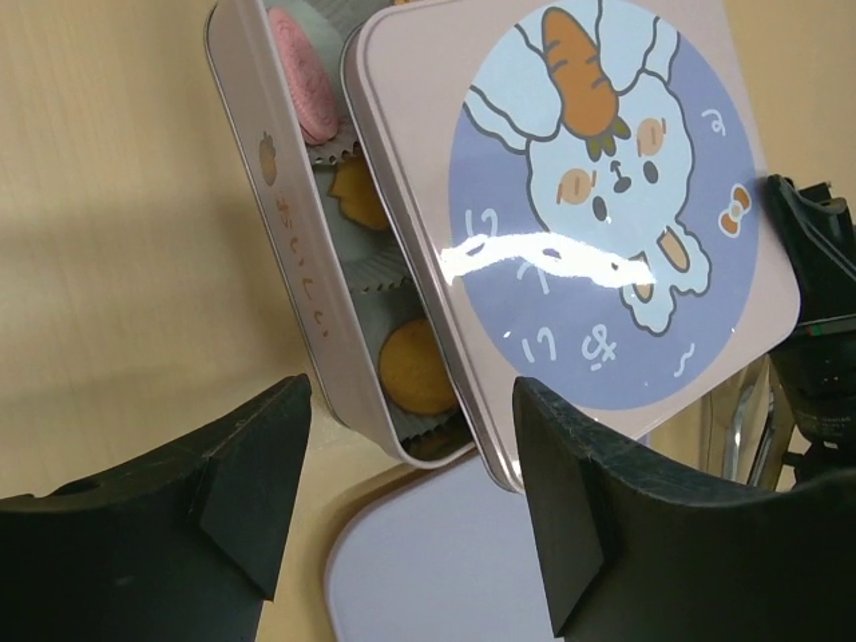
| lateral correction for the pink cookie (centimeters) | left: 3.7 |
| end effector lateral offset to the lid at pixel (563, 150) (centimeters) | right: 5.5 |
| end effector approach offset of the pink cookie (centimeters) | 10.2 |
